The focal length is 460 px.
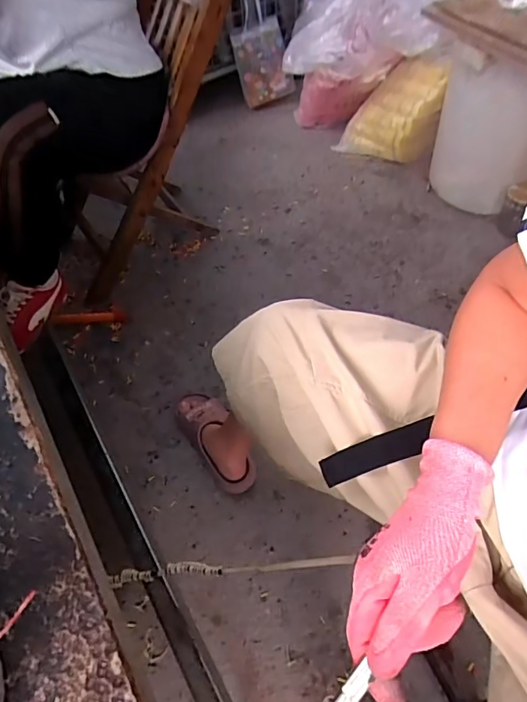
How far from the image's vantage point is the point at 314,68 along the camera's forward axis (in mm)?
1341

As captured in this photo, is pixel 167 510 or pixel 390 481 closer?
pixel 390 481

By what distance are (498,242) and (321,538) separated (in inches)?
36.86

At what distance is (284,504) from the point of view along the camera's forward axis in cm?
91.2

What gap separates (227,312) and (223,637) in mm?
715

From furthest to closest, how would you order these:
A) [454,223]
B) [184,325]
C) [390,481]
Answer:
[454,223]
[184,325]
[390,481]

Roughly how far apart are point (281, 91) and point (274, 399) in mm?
1245

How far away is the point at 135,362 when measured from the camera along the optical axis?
111.7 cm

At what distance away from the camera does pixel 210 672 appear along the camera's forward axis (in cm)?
65.5

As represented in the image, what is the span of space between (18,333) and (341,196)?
37.70 inches

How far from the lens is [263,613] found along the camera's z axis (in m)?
0.810

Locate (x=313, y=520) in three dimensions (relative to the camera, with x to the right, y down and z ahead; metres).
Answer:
(0.097, 0.328, 0.894)

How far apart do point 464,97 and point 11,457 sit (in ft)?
3.773

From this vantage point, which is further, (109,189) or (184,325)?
(184,325)

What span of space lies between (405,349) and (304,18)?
109.6 cm

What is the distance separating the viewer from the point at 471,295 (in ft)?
1.262

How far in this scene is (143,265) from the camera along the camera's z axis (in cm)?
128.2

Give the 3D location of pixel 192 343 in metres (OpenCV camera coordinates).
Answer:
(-0.175, -0.018, 1.136)

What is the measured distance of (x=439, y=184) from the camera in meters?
1.288

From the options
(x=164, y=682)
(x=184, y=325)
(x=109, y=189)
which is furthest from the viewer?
(x=184, y=325)

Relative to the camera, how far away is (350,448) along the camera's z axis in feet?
1.654

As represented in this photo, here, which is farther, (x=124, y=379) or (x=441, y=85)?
(x=441, y=85)

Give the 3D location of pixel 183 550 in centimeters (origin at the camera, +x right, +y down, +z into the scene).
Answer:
(-15.1, 37.7, 87.2)
